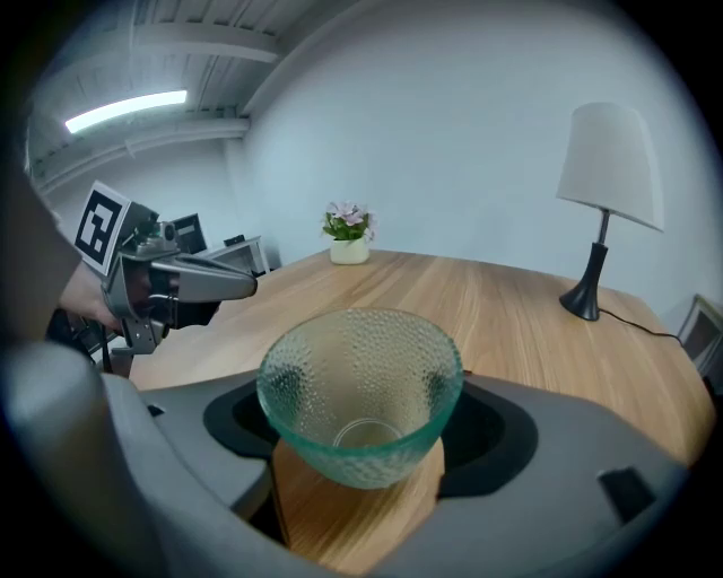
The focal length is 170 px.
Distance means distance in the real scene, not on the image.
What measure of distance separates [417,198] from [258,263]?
2.365 meters

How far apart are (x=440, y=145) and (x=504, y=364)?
89.6cm

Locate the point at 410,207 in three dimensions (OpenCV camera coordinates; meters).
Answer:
(0.266, -0.435, 0.857)

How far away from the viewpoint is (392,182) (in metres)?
0.850

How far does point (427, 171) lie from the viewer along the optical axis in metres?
0.710

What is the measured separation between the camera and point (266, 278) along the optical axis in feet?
1.447

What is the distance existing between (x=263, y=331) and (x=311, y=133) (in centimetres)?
143.7

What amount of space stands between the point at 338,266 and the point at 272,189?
1.720 meters

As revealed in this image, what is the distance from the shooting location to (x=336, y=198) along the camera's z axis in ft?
3.772

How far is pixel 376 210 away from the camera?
99.6 cm

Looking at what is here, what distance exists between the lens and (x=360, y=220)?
39.7cm

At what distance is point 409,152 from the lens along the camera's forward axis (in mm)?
713

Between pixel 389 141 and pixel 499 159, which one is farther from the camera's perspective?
pixel 389 141

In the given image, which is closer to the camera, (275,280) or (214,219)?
(275,280)

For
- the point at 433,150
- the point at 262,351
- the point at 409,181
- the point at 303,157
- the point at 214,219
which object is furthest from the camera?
the point at 214,219

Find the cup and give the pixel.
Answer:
(359,388)

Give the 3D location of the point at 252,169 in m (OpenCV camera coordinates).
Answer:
(-1.327, -1.436, 1.636)

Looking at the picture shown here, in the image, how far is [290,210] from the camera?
1523 mm
